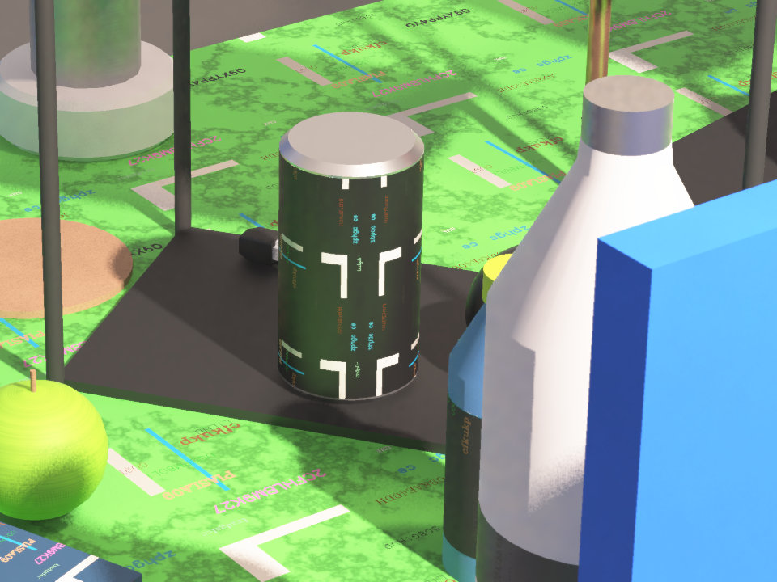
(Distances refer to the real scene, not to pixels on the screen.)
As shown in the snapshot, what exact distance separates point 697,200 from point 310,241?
11.94 inches

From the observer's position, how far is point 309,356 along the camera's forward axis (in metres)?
1.485

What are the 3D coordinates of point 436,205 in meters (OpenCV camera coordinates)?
(0.025, -0.045, 1.698)

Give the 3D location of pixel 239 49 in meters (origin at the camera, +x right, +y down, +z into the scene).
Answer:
(-0.086, -0.140, 1.879)

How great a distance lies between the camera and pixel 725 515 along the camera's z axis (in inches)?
31.59

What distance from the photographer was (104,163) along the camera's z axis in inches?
68.34

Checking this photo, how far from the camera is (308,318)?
147.7 centimetres

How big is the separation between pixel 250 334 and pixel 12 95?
25.8 cm

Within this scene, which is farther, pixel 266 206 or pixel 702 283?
pixel 266 206

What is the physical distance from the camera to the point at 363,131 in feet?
4.830

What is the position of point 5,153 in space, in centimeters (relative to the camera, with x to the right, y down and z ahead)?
(-20.7, -7.5, 174.5)

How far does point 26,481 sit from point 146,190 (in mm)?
359

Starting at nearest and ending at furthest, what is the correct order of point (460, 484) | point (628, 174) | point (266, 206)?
1. point (628, 174)
2. point (460, 484)
3. point (266, 206)

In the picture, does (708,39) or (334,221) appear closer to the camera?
(334,221)

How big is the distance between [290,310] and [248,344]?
0.067 metres

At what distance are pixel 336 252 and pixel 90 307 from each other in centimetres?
18.1

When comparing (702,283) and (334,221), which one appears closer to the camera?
(702,283)

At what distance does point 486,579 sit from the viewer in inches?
44.34

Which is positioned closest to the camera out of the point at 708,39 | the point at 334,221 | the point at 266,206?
the point at 334,221

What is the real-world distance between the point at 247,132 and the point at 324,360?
0.321 meters

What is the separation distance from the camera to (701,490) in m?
0.793

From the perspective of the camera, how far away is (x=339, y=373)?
1.484 meters

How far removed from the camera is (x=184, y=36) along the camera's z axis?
1606mm
